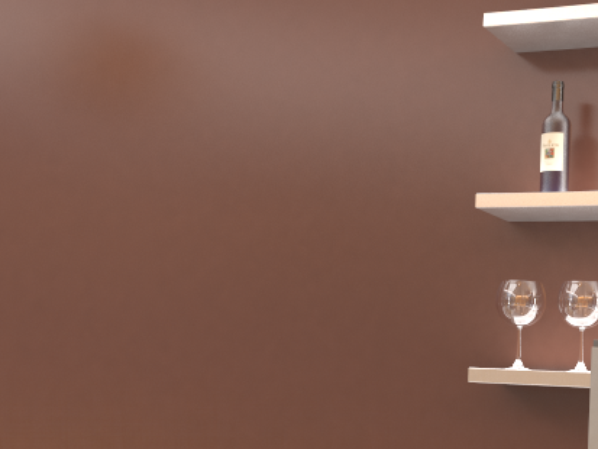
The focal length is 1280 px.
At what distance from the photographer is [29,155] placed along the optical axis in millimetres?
3834

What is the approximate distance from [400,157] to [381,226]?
0.64 feet

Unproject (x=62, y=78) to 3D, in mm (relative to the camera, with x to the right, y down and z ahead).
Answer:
(-692, -425, 3839)

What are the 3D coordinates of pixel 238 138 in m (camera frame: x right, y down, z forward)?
(-0.17, -0.24, 3.66)

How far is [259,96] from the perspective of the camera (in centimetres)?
365

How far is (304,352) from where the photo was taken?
3503 millimetres

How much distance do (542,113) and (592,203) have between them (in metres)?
0.43

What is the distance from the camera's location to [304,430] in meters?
3.47

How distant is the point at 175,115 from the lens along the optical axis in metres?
3.73

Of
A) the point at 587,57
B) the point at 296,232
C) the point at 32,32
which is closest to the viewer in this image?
the point at 587,57

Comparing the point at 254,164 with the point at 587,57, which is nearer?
the point at 587,57

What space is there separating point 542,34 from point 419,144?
464mm

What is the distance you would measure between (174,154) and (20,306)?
0.64 meters

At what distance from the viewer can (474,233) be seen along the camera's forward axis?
336 cm

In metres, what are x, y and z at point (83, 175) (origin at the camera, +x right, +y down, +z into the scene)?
(-0.63, -0.14, 3.78)

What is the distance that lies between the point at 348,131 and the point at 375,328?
549 millimetres

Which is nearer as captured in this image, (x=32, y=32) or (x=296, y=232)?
(x=296, y=232)

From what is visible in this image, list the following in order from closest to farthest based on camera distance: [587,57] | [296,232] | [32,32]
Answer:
[587,57]
[296,232]
[32,32]

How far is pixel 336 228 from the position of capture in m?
3.52

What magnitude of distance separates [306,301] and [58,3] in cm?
118

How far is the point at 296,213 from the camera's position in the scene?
357cm

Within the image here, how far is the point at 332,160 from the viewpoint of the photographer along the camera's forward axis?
11.7ft

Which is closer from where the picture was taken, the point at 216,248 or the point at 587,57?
the point at 587,57
